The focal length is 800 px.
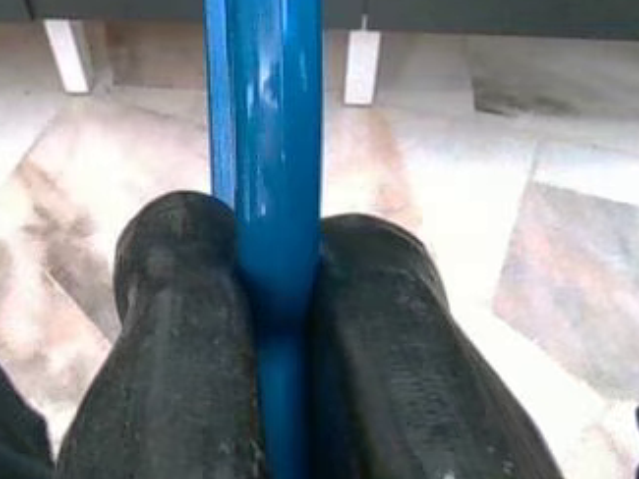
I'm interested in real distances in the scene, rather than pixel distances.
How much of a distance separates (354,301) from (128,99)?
3.617ft

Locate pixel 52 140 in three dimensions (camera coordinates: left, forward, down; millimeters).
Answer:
(375, 1077, -139)

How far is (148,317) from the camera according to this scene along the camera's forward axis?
7.0 centimetres

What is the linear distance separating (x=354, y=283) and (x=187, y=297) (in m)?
0.016

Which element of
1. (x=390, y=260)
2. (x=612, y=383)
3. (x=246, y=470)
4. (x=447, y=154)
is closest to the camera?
(x=246, y=470)

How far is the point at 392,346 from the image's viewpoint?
2.73 inches

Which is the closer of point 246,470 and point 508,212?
point 246,470

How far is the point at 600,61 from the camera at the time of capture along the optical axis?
116.8cm

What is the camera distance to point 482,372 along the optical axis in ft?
0.227

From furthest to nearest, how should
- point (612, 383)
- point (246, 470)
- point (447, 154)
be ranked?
point (447, 154)
point (612, 383)
point (246, 470)

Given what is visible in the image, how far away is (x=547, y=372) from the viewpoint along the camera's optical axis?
90.1 cm

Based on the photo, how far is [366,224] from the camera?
89mm

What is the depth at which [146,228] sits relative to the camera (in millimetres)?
86

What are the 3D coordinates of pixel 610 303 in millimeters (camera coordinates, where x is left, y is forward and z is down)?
(-324, 952, 71)

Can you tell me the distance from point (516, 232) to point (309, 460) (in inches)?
37.46

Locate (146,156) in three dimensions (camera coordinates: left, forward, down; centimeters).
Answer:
(23.6, 106.3, -11.4)

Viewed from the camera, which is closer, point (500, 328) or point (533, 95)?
point (500, 328)

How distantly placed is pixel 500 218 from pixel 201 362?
97.7 centimetres

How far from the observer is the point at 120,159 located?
41.64 inches

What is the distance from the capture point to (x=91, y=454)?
60 mm

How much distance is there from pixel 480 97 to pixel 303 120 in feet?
3.574

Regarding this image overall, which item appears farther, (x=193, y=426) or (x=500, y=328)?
(x=500, y=328)
